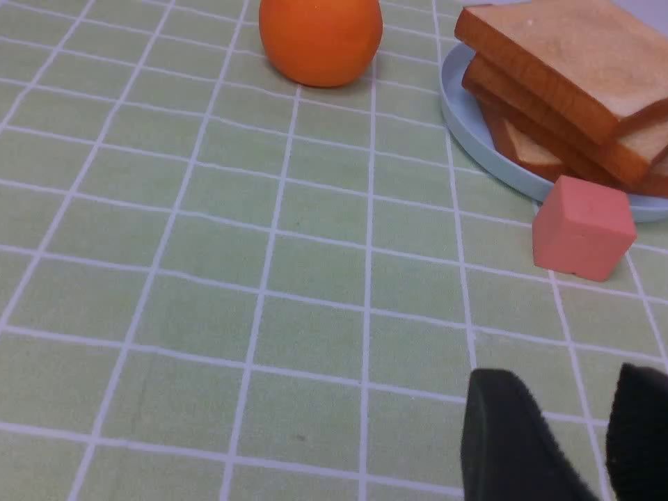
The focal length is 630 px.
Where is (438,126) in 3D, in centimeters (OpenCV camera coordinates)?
(6.5, -7.8, 39.8)

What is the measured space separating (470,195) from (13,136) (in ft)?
0.795

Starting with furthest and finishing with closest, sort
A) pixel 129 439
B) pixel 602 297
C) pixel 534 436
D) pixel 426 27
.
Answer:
pixel 426 27 → pixel 602 297 → pixel 129 439 → pixel 534 436

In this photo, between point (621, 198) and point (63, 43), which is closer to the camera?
point (621, 198)

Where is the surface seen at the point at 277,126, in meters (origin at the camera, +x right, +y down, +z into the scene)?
(-0.033, -0.072, 0.364)

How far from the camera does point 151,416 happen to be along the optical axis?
22.6cm

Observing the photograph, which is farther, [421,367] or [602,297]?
[602,297]

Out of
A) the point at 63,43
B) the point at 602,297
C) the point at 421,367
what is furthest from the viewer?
the point at 63,43

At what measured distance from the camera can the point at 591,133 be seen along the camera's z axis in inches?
12.75

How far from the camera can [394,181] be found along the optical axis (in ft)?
1.150

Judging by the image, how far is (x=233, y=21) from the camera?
17.26 inches

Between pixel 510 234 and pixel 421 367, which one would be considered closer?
pixel 421 367

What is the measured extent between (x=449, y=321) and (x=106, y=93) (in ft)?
0.744

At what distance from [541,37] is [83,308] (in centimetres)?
27.8

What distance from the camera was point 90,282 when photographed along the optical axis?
0.262 meters

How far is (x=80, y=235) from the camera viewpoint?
0.913 ft

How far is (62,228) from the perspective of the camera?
0.279 m

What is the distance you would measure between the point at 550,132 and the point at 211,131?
0.191 meters

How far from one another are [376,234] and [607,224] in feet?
0.360

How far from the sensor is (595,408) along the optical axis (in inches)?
10.60

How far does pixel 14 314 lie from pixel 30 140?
0.111m

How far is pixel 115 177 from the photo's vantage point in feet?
1.011

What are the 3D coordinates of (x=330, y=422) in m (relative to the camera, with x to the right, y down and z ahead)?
(-0.001, 0.066, 0.238)
